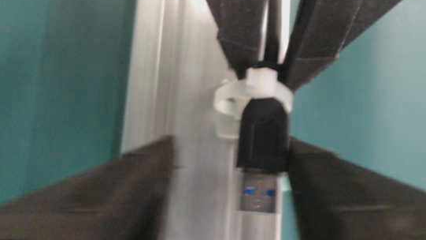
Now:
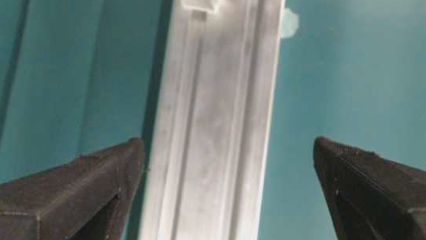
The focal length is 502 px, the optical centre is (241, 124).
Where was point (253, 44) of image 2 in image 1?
out of view
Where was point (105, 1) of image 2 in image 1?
out of view
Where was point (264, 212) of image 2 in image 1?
out of view
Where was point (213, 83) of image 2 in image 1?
out of view
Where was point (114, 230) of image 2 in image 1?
on the gripper
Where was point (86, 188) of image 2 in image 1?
on the gripper
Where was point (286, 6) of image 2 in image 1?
out of view
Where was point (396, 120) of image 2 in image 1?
out of view
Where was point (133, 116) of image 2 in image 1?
out of view
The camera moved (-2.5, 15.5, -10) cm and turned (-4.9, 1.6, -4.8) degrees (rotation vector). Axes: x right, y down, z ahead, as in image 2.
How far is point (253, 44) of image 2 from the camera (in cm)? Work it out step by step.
Match in image 1: out of view, so can't triangulate
Depth ≈ 26.9 cm
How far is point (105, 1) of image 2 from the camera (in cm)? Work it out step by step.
Match in image 1: out of view, so can't triangulate
Depth ≈ 29.1 cm
